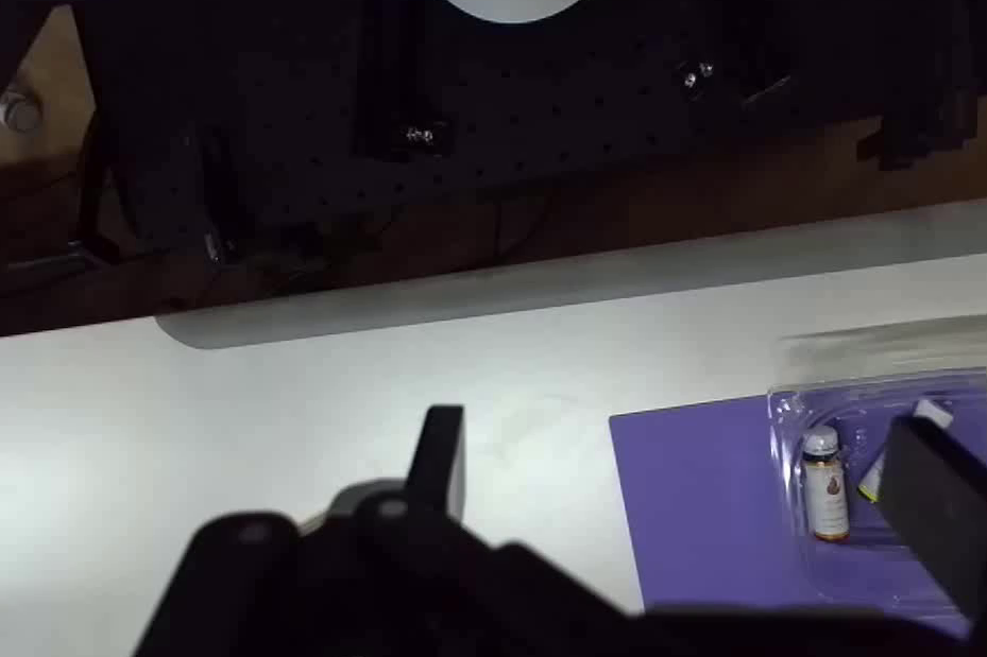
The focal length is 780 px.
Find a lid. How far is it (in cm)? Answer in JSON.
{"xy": [821, 437], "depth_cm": 55.6}
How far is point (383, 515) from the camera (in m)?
0.114
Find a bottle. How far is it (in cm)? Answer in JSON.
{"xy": [827, 488], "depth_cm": 56.2}
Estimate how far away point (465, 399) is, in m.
0.617
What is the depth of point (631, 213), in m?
1.354
